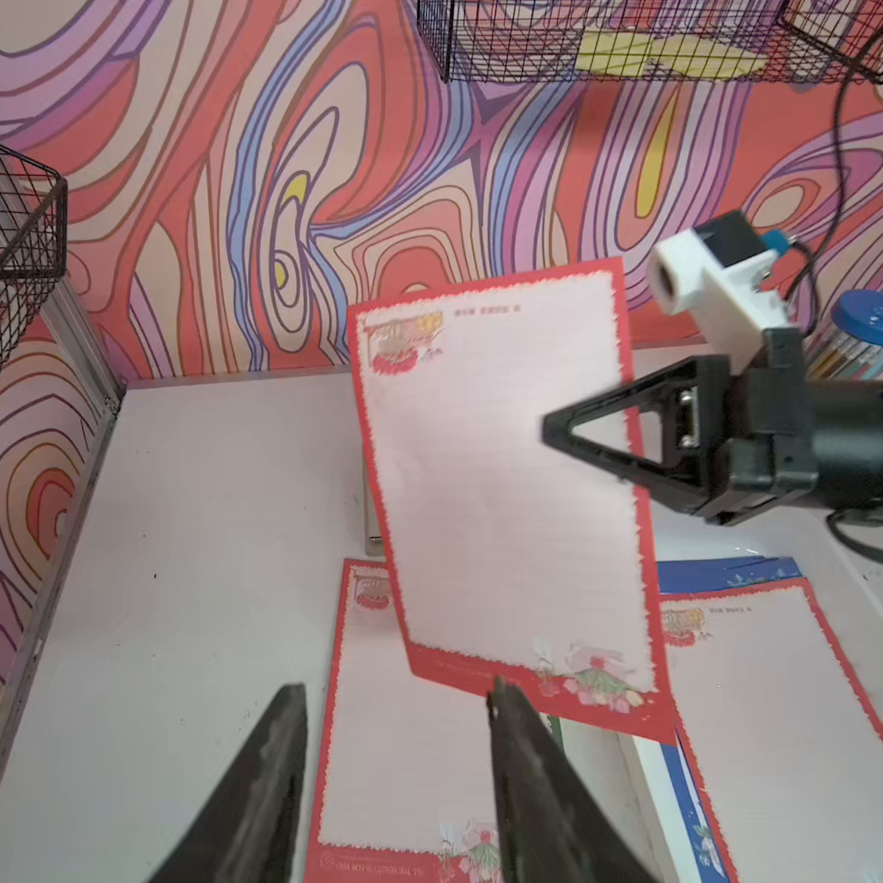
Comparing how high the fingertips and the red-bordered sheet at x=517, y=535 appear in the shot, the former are lower.
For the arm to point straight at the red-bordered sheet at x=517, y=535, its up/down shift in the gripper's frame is 3.6 inches down.
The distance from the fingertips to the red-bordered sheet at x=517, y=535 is 8.1 inches.
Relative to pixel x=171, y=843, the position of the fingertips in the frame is higher.
